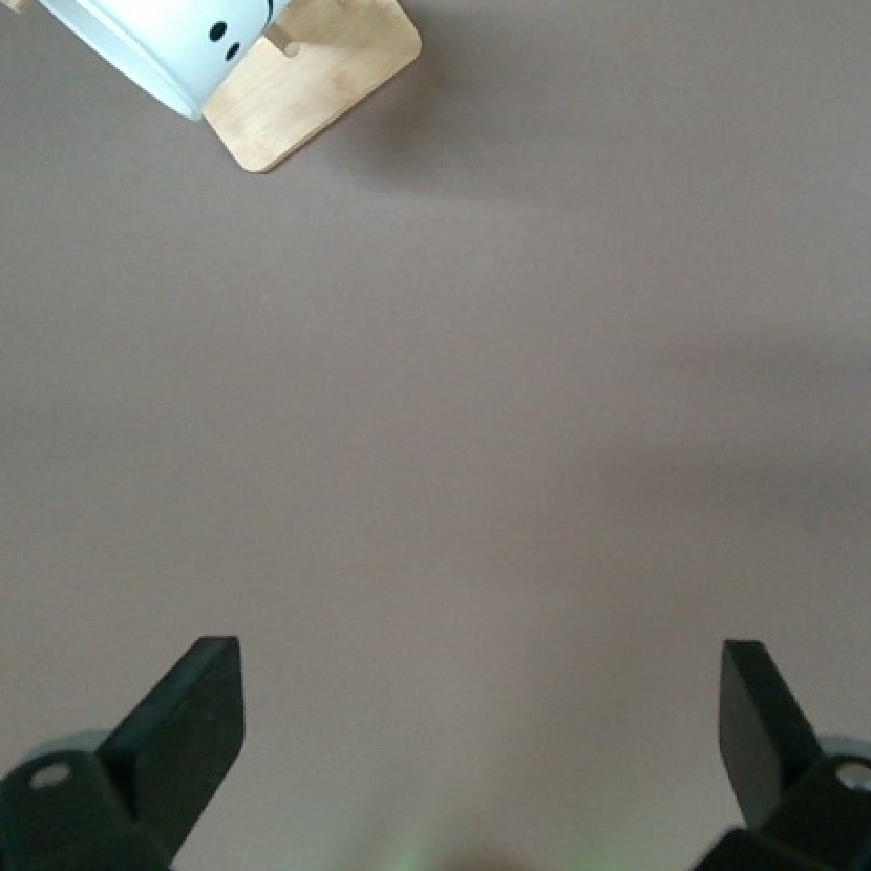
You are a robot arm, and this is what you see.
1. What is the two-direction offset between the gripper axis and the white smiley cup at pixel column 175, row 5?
left by 12.7 cm, up by 19.0 cm
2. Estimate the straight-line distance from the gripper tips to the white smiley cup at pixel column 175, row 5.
27.9 cm
